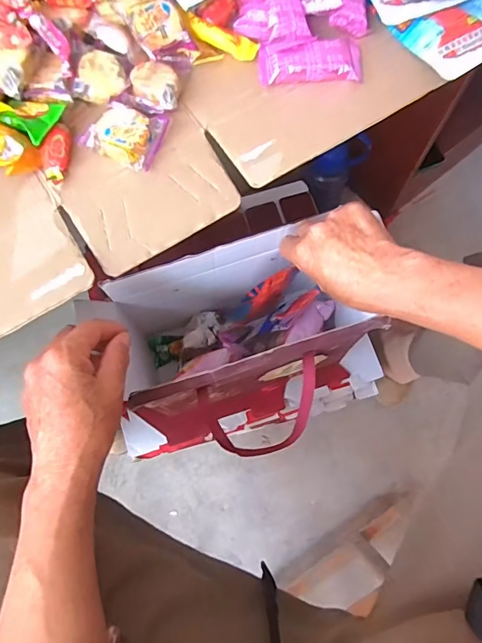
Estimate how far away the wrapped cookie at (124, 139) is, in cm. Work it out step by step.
Endpoints: (88, 127), (153, 160)
Real size ≈ 6.2 cm
Size in pixels = √((153 − 88)² + (160 − 127)²) = 73 px
Focal length ≈ 460 px
Distance = focal length × real size ÷ size in pixels = 460 × 6.2 ÷ 73 = 39.1 cm
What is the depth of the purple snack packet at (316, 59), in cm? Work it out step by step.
Endpoints: (258, 64), (360, 59)
Real size ≈ 9.3 cm
Size in pixels = √((360 − 258)² + (64 − 59)²) = 102 px
Distance = focal length × real size ÷ size in pixels = 460 × 9.3 ÷ 102 = 41.9 cm
